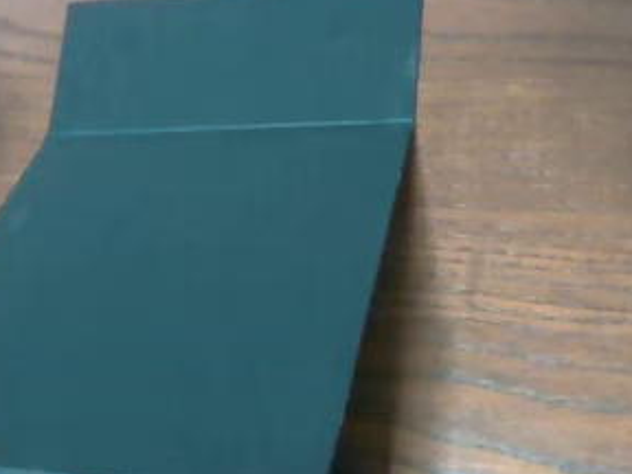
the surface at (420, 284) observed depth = 31 centimetres
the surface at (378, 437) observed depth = 30 centimetres
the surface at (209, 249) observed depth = 31 centimetres
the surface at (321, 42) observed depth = 36 centimetres
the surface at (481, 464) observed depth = 28 centimetres
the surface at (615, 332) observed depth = 28 centimetres
